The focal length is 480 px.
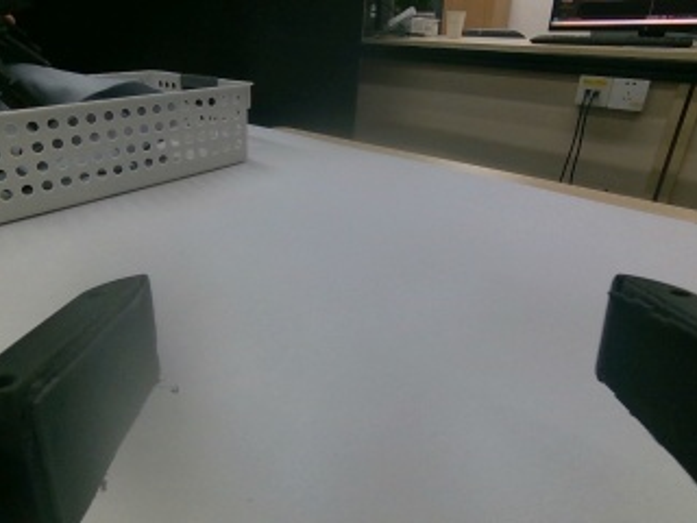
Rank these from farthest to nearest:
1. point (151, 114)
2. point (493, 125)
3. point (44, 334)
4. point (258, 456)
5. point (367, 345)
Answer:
point (493, 125)
point (151, 114)
point (367, 345)
point (258, 456)
point (44, 334)

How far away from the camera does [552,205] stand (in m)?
0.409

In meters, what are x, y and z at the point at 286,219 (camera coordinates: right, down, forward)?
(-0.050, -0.034, 0.381)

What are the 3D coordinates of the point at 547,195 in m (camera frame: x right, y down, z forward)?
(0.179, -0.060, 0.430)

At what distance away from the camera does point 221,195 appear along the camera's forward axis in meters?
0.428

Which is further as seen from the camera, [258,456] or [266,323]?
[266,323]

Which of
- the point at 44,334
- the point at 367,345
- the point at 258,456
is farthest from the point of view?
the point at 367,345

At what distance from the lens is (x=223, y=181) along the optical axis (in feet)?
1.510

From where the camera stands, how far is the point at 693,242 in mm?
347

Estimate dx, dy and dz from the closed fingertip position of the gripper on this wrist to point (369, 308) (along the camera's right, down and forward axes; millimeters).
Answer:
(6, 20, 156)

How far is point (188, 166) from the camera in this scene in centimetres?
46.7

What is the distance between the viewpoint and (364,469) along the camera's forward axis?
0.176 metres

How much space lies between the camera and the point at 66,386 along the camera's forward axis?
6.0cm

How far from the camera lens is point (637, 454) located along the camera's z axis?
183mm

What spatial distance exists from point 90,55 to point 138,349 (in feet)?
2.856

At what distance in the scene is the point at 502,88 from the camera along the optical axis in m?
1.460

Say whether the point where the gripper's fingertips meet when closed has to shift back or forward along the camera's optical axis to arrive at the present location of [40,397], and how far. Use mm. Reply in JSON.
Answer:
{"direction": "back", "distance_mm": 57}

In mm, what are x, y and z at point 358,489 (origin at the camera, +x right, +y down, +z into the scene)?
(3, 81, 169)

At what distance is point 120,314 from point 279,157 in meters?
0.473

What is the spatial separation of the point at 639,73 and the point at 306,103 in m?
0.857

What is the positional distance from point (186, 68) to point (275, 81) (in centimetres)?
20.7

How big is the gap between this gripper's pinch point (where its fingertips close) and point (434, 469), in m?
0.099

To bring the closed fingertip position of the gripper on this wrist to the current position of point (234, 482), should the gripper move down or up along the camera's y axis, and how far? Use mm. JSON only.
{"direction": "down", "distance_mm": 74}

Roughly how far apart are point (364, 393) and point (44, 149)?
1.066 feet

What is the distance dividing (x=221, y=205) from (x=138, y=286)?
0.336 meters

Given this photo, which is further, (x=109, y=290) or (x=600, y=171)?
(x=600, y=171)

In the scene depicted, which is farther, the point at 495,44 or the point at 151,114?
the point at 495,44
